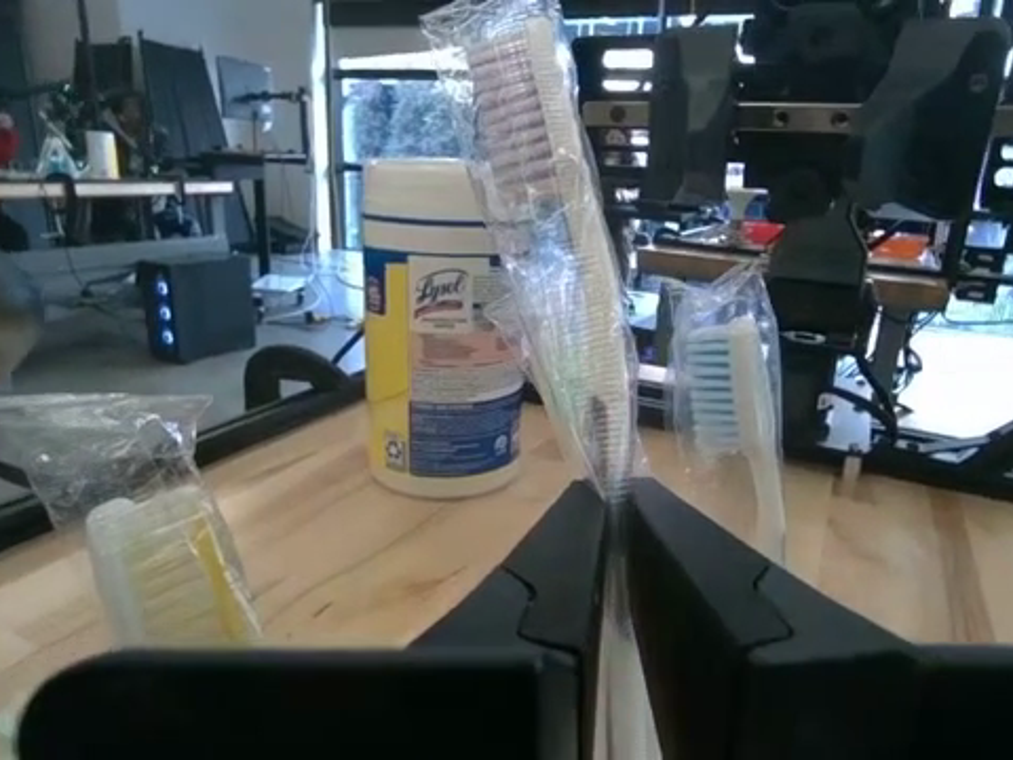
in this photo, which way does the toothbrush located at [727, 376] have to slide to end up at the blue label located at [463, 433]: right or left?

Left.

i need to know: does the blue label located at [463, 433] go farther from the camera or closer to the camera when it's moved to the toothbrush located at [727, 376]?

Closer.

